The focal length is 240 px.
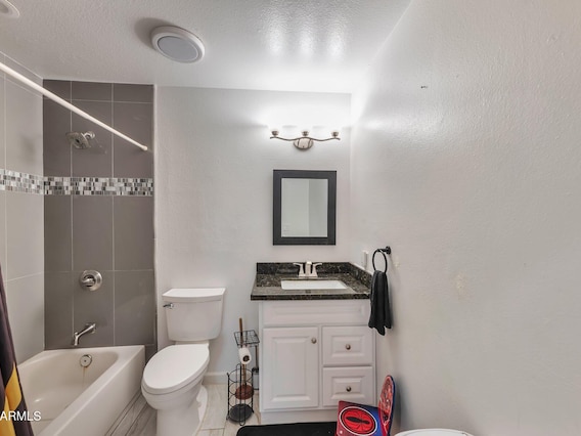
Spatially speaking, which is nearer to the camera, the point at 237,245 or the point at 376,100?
the point at 376,100

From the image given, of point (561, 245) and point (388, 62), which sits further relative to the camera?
point (388, 62)

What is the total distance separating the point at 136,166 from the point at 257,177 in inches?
38.2

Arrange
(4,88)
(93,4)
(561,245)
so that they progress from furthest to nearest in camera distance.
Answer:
(4,88) > (93,4) > (561,245)

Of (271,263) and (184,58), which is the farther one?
(271,263)

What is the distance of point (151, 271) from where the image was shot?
197cm

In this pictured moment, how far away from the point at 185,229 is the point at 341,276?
137 cm

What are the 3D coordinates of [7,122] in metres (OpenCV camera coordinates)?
(-1.85, -0.63, 1.60)

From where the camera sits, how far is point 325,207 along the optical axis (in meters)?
2.10

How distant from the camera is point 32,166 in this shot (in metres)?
1.78

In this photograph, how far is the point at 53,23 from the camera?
1.33 meters

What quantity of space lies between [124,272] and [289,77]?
6.65ft

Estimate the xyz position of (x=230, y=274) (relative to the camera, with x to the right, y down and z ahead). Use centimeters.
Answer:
(-50, 48, 204)

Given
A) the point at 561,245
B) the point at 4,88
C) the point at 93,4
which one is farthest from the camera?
the point at 4,88

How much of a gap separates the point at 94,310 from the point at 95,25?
6.41ft

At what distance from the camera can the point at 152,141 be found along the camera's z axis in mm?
1970

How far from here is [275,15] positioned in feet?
4.13

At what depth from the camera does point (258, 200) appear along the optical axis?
206 centimetres

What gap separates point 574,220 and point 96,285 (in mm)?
2622

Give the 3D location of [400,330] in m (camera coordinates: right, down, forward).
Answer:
(0.60, 0.60, 1.28)

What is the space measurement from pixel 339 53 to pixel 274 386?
2191 mm

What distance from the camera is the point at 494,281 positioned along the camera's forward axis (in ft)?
2.40

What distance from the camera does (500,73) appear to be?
2.31 feet
